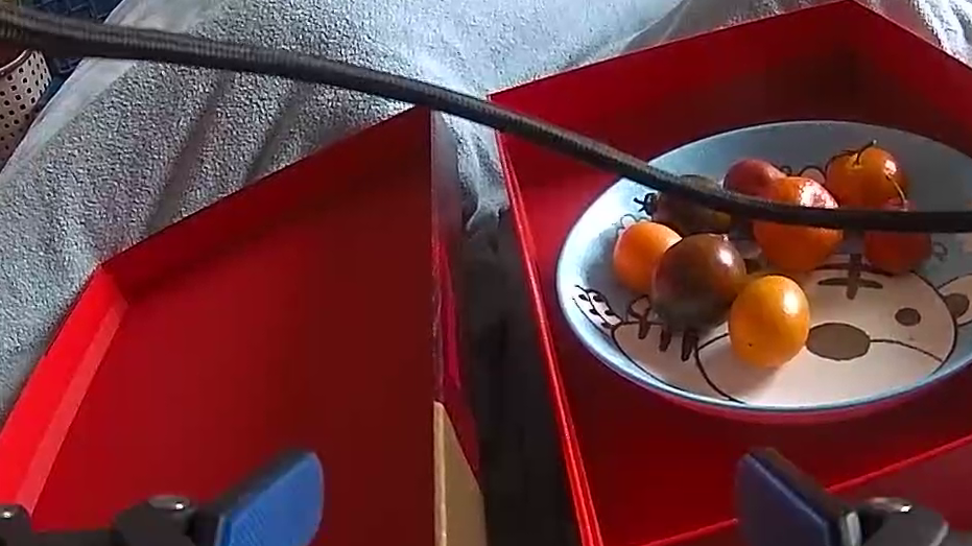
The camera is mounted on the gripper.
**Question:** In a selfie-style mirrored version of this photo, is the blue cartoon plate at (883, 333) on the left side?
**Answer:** yes

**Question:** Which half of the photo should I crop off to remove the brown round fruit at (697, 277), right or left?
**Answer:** right

